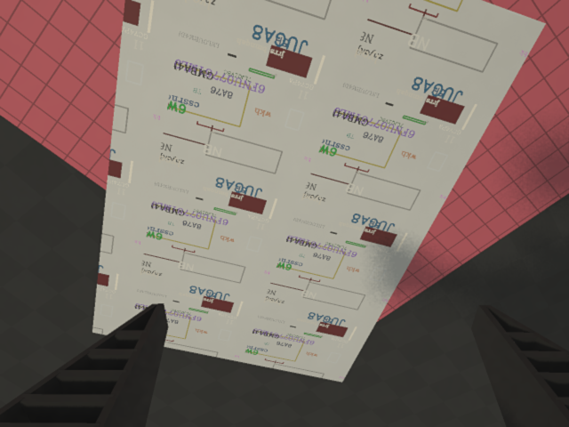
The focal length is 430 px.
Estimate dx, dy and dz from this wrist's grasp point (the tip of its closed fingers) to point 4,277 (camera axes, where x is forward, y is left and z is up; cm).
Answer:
(18.6, 21.3, -1.7)

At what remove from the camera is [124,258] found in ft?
0.98

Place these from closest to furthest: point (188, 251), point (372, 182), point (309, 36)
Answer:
point (309, 36)
point (372, 182)
point (188, 251)

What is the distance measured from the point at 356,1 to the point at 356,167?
93mm

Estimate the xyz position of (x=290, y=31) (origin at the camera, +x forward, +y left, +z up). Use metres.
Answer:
(0.223, -0.003, 0.095)

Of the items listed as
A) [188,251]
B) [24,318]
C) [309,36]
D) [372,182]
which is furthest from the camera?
[24,318]

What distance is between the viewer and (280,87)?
23.8cm

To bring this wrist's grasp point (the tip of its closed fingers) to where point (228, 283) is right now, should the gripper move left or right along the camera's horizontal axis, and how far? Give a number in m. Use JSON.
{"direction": "left", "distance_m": 0.051}

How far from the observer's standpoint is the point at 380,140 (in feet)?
0.84

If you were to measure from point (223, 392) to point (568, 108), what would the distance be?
0.33 meters

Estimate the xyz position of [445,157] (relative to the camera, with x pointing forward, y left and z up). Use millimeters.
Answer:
(261, -98, 34)

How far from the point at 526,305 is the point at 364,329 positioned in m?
0.12

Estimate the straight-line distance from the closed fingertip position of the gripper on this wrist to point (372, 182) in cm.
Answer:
16.1

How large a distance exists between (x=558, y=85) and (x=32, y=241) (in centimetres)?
34.2

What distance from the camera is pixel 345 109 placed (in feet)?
0.80

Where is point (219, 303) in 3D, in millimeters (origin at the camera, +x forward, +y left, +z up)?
(321, 49, -68)

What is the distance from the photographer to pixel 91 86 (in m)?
0.24

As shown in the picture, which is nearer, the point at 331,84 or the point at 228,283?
the point at 331,84

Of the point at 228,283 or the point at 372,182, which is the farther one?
the point at 228,283

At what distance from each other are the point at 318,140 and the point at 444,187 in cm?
8.7

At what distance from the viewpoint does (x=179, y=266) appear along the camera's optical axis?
0.30 meters

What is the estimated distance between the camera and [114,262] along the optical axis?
301 millimetres

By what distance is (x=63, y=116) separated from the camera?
24.7cm

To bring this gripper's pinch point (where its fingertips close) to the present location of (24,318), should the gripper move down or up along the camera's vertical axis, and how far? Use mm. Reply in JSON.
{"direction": "down", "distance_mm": 52}

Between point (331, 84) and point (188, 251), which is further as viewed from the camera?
point (188, 251)

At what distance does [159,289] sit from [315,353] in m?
0.14

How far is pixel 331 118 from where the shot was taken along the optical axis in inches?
9.75
